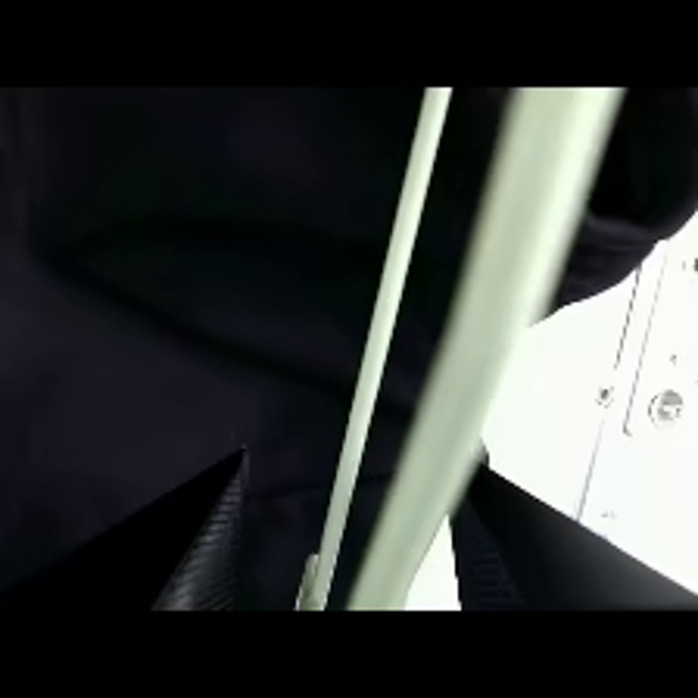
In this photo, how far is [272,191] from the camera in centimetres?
26.7

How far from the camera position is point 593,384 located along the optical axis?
34.6 cm

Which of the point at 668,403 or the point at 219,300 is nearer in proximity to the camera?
the point at 219,300

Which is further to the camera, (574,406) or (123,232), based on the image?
(574,406)

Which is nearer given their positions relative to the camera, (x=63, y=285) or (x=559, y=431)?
(x=63, y=285)

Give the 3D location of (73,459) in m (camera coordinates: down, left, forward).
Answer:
(0.033, 0.085, 0.251)

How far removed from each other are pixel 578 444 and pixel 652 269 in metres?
0.091

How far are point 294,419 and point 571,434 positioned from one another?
5.56 inches

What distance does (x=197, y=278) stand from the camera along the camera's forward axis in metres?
0.259

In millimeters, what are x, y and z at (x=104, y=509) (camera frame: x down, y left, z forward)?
(51, 76, 256)

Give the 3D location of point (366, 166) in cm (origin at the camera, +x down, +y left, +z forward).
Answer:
(-7.3, -1.5, 28.0)

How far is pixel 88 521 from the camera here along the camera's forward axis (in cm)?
25.5

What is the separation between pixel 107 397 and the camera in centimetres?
25.3

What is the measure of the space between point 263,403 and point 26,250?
9.5 centimetres

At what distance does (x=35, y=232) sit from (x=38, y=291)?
1.9 centimetres

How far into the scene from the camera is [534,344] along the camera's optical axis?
0.332m

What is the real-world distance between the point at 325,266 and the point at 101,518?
0.119 m

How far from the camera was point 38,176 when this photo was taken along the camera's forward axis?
23.9cm

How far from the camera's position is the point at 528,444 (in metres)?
0.335

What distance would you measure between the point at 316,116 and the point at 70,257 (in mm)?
101

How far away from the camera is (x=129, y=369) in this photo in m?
0.254
